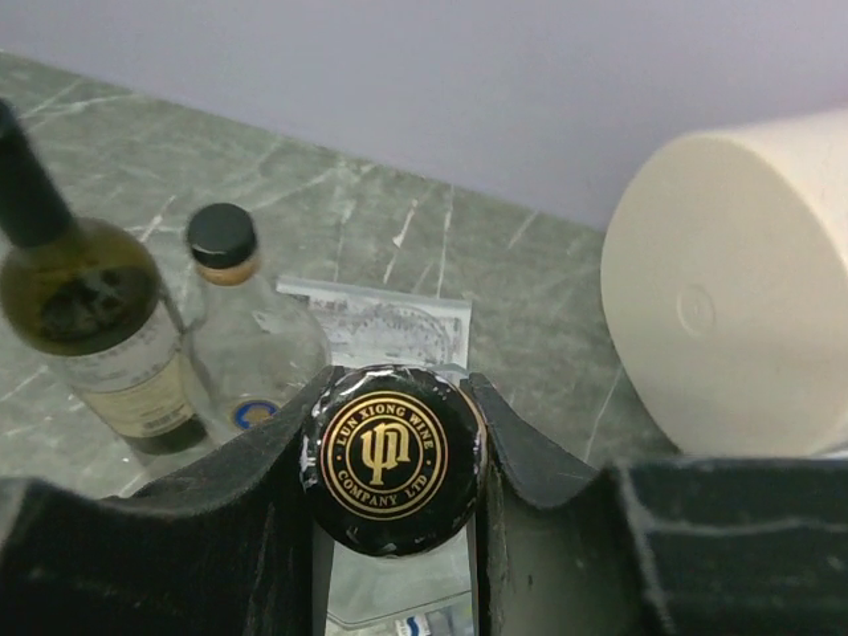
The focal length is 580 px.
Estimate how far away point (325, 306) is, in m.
0.514
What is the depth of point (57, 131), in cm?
57.6
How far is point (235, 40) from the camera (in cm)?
54.2
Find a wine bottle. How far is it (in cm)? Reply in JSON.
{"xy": [89, 310], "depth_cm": 27.3}
